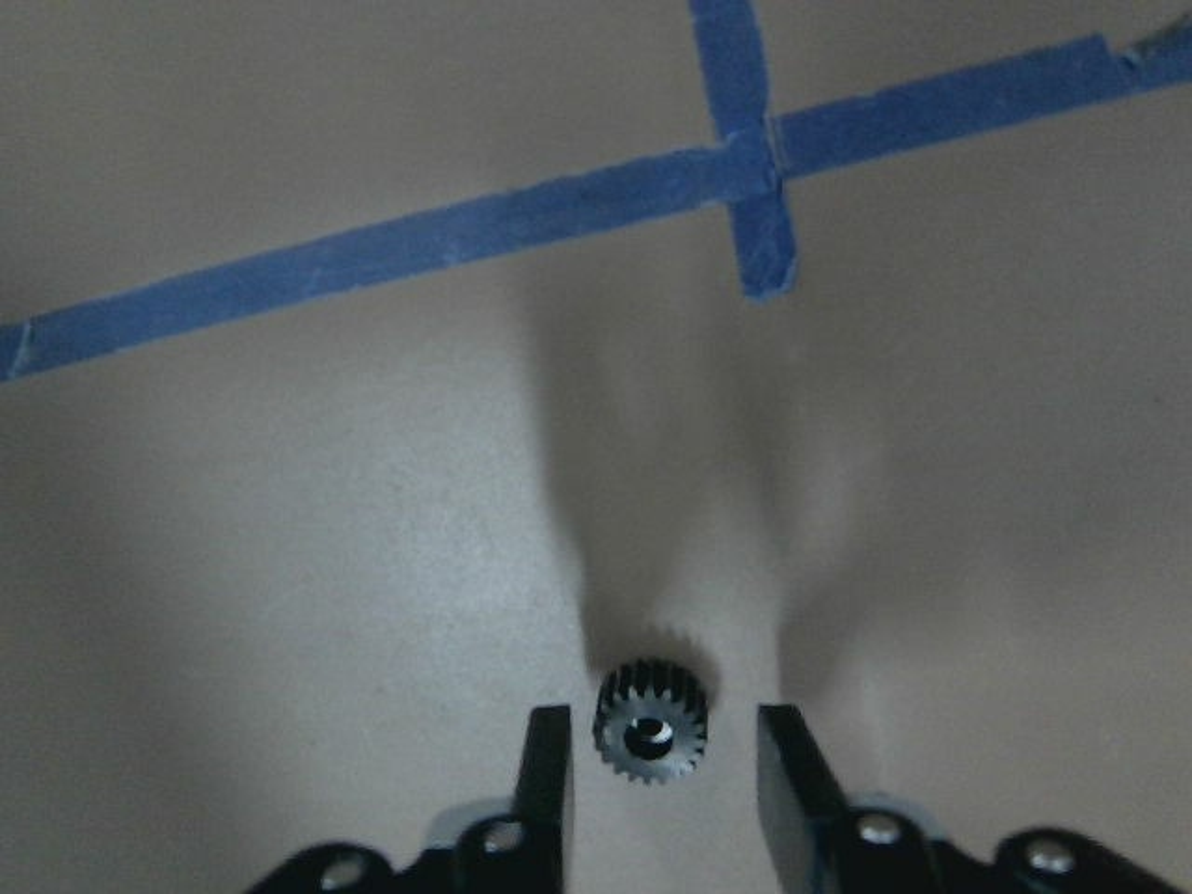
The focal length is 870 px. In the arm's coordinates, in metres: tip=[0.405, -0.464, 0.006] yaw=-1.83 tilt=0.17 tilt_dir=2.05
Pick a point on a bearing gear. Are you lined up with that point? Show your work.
Bearing gear: pixel (652, 708)
Going straight down, the gripper lands at: (663, 756)
Error right in the picture ≈ -0.002 m
Error up in the picture ≈ 0.009 m
Picture right, in the arm's axes = (cos(yaw), sin(yaw)) = (cos(-1.83), sin(-1.83)) = (-0.256, -0.967)
Picture up, in the arm's axes = (-sin(yaw), cos(yaw)) = (0.967, -0.256)
Move = error right × picture right + error up × picture up = -0.002 × (-0.256, -0.967) + 0.009 × (0.967, -0.256) = (0.009, 0.000) m
New position = tip + move = (0.405, -0.464) + (0.009, 0.000) = (0.414, -0.464) m
Length of the move = √(0.009² + 0.000²) = 0.009 m
Lined up (within 0.02 m)? 0.009 < 0.02, so yes
